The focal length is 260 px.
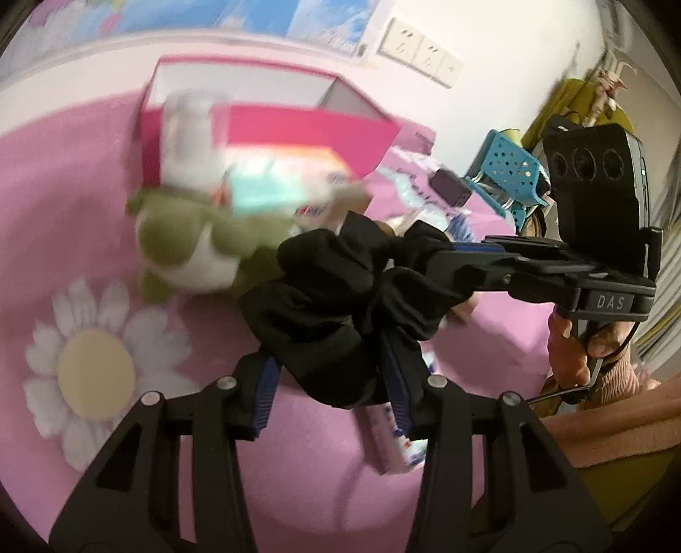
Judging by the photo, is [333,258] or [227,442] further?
[333,258]

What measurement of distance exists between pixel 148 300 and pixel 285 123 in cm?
18.5

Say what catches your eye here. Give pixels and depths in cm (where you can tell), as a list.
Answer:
- black scrunchie (341, 298): 10.1 cm
- pink desk (64, 213)
- pink box (298, 132): 22.5 cm

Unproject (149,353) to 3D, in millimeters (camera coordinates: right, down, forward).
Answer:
(-110, 52, 125)

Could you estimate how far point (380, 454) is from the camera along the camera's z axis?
133 mm

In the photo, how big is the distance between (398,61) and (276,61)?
0.244 metres

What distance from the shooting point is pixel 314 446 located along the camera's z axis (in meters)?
0.127

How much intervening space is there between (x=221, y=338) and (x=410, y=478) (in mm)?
157

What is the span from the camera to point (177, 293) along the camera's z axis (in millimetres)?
156

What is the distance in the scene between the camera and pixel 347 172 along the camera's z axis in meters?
0.227

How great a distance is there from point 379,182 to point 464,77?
18.26 inches

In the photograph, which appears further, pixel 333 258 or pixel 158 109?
pixel 158 109

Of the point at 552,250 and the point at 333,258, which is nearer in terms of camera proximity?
the point at 333,258

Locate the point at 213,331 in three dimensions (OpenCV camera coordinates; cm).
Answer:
(-7.5, 4.1, 15.2)

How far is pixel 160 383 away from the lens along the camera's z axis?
0.387ft

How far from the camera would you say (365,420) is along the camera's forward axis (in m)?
0.147

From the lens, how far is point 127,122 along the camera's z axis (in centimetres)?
23.2

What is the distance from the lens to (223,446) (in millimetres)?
49
